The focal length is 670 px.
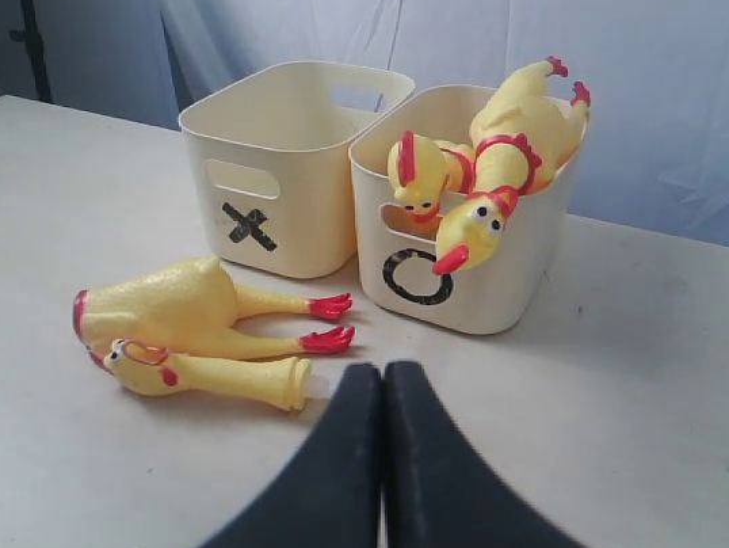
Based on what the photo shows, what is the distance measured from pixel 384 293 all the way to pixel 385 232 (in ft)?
0.23

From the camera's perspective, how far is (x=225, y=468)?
0.47 meters

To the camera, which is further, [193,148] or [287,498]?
[193,148]

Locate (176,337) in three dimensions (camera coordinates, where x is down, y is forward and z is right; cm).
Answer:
(4.9, 53.3, -14.7)

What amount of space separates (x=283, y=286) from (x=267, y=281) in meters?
0.02

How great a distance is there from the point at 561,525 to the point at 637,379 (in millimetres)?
160

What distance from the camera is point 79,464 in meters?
0.48

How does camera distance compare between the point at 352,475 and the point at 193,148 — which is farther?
the point at 193,148

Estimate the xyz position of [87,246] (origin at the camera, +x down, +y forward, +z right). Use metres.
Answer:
(-0.030, 0.715, -0.291)

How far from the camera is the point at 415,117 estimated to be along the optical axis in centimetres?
67.7

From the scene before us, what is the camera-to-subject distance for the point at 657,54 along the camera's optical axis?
2.457ft

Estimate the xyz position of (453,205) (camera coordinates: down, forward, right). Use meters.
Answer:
(-0.052, 0.506, 0.068)

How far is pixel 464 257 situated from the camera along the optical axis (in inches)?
14.80

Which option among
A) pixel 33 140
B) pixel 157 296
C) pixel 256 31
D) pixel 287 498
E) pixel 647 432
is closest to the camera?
pixel 287 498

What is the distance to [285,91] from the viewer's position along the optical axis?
774 millimetres

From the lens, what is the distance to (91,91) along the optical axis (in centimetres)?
138.1

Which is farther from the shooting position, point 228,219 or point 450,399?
point 228,219

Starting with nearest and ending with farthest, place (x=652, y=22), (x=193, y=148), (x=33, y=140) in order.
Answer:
(x=193, y=148), (x=652, y=22), (x=33, y=140)

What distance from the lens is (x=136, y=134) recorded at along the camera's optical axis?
0.96m

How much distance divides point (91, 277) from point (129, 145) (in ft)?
1.06

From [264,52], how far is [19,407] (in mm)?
722

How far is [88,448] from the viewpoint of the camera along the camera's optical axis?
1.613 feet

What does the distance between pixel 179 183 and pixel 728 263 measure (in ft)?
2.06
